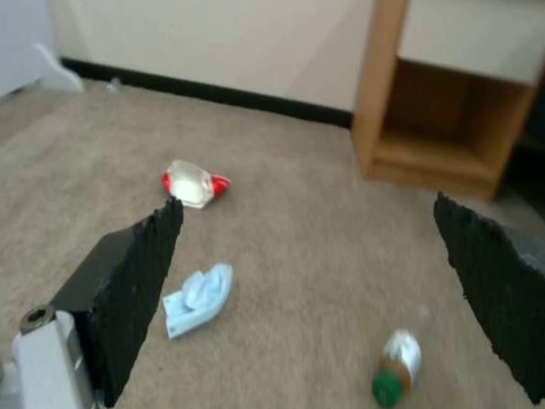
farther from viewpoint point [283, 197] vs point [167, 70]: point [167, 70]
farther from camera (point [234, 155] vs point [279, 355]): point [234, 155]
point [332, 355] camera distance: 51 centimeters
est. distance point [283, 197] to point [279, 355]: 37 centimeters
